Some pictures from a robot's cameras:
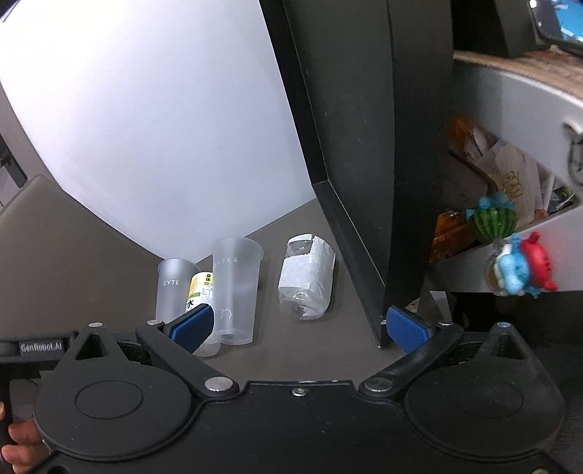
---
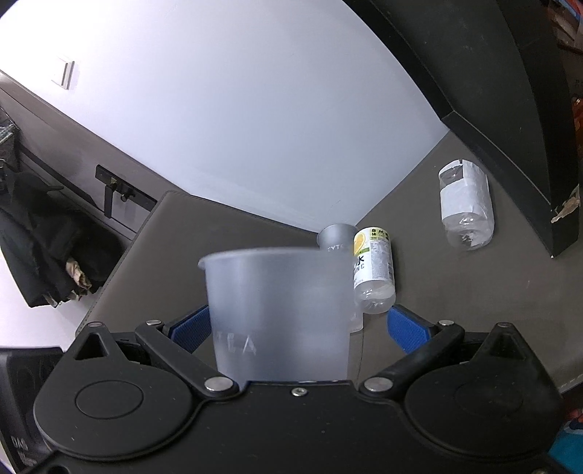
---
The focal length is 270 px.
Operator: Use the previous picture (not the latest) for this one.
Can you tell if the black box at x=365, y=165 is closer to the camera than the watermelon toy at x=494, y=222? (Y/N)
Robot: N.
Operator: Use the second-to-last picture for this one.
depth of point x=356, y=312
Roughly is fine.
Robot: Around 32 cm.
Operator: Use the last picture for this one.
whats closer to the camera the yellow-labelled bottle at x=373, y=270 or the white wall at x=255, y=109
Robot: The yellow-labelled bottle.
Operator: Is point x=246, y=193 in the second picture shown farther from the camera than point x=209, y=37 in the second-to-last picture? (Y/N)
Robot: Y.
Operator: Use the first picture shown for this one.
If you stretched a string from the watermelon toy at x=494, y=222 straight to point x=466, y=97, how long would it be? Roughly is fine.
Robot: Around 9 cm.
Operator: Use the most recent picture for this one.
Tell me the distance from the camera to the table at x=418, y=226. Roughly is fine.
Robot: Around 39 cm.
